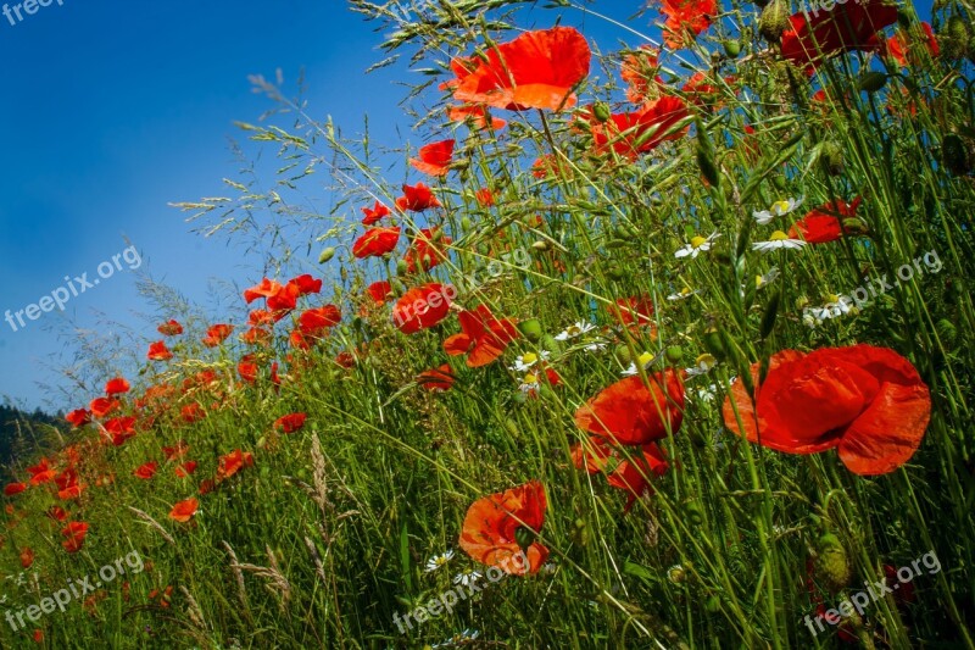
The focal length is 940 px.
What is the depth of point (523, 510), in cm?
48.1
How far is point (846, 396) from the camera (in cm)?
34.0
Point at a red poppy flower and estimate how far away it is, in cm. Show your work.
Location: (836, 406)
Opposite edges: (726, 401), (929, 411)
Size in pixels = √((929 − 726)² + (411 − 401)²) = 203 px
Physical size ≈ 7.4 cm
Depth = focal length × physical size ÷ size in pixels = 940 × 7.4 ÷ 203 = 34.3 cm
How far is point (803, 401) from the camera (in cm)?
34.1
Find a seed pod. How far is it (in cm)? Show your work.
Location: (831, 562)
Opposite edges: (825, 533), (837, 590)
Size in pixels = √((837 − 825)² + (590 − 533)²) = 58 px
Physical size ≈ 2.2 cm
Depth = focal length × physical size ÷ size in pixels = 940 × 2.2 ÷ 58 = 35.7 cm
